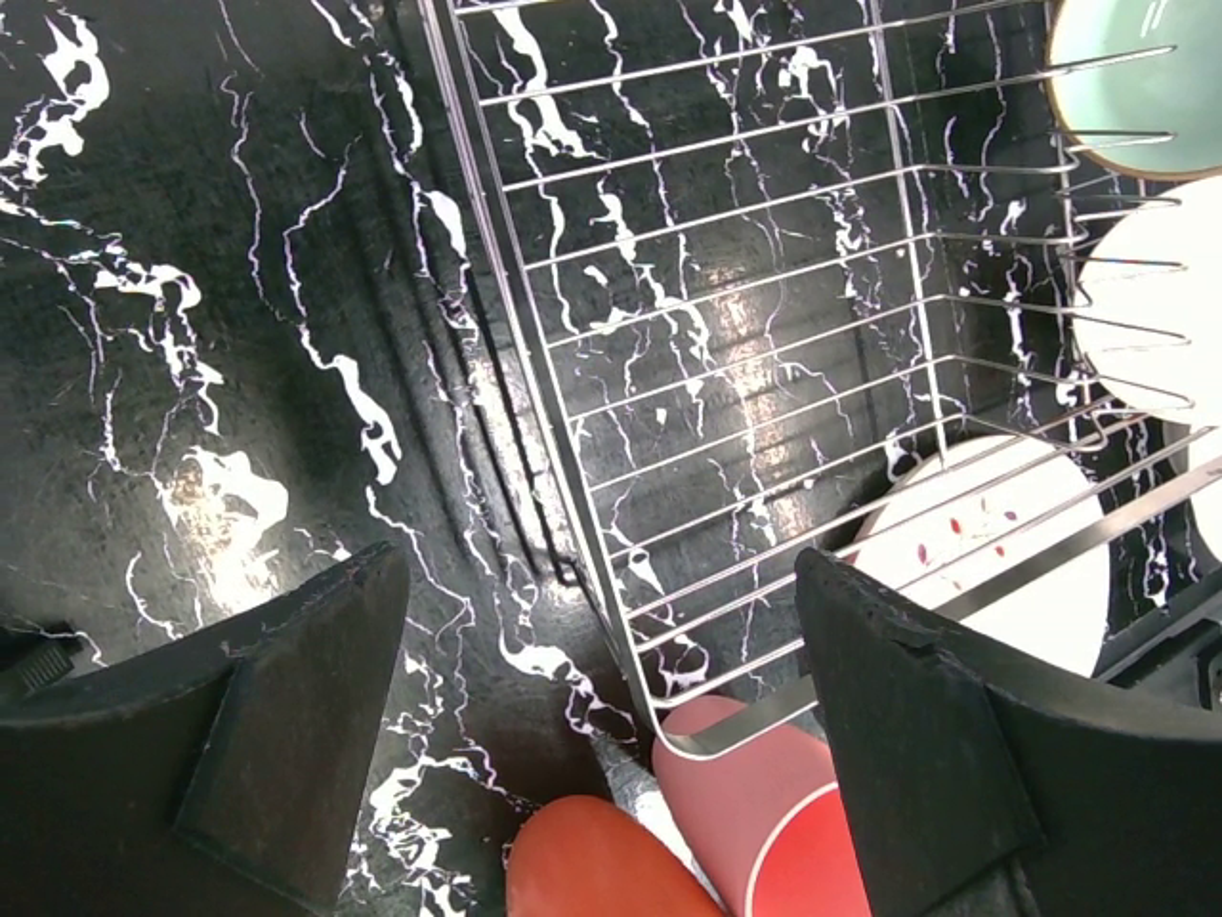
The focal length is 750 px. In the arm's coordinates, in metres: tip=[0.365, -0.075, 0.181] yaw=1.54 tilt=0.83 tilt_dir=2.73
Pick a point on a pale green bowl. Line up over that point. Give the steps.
Pale green bowl: at (1169, 90)
Spot straight below the gripper: (449, 468)
Error right in the image ≈ 0.325 m
Error up in the image ≈ 0.177 m
Image right, in the arm's axes = (cos(yaw), sin(yaw)) = (cos(1.54), sin(1.54)) = (0.031, 1.000)
Image up, in the arm's axes = (-sin(yaw), cos(yaw)) = (-1.000, 0.031)
Move = error right · image right + error up · image up = 0.325 · (0.031, 1.000) + 0.177 · (-1.000, 0.031) = (-0.167, 0.330) m
Goal = tip + move = (0.365, -0.075) + (-0.167, 0.330) = (0.198, 0.255) m
Length of the move = √((-0.167)² + 0.330²) = 0.370 m
Already lined up (within 0.02 m)? 0.370 ≥ 0.02, so no
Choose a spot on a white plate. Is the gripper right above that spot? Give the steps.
White plate: at (1054, 619)
Spot straight below the gripper: (449, 468)
Error right in the image ≈ 0.359 m
Error up in the image ≈ -0.101 m
Image right, in the arm's axes = (cos(yaw), sin(yaw)) = (cos(1.54), sin(1.54)) = (0.031, 1.000)
Image up, in the arm's axes = (-sin(yaw), cos(yaw)) = (-1.000, 0.031)
Move = error right · image right + error up · image up = 0.359 · (0.031, 1.000) + (-0.101) · (-1.000, 0.031) = (0.112, 0.356) m
Goal = tip + move = (0.365, -0.075) + (0.112, 0.356) = (0.477, 0.281) m
Length of the move = √(0.112² + 0.356²) = 0.373 m
Lined up (within 0.02 m)? 0.373 ≥ 0.02, so no
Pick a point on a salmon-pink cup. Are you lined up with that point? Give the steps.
Salmon-pink cup: at (757, 810)
Spot straight below the gripper: (449, 468)
Error right in the image ≈ 0.095 m
Error up in the image ≈ -0.119 m
Image right, in the arm's axes = (cos(yaw), sin(yaw)) = (cos(1.54), sin(1.54)) = (0.031, 1.000)
Image up, in the arm's axes = (-sin(yaw), cos(yaw)) = (-1.000, 0.031)
Move = error right · image right + error up · image up = 0.095 · (0.031, 1.000) + (-0.119) · (-1.000, 0.031) = (0.122, 0.091) m
Goal = tip + move = (0.365, -0.075) + (0.122, 0.091) = (0.487, 0.016) m
Length of the move = √(0.122² + 0.091²) = 0.152 m
Lined up (within 0.02 m)? 0.152 ≥ 0.02, so no
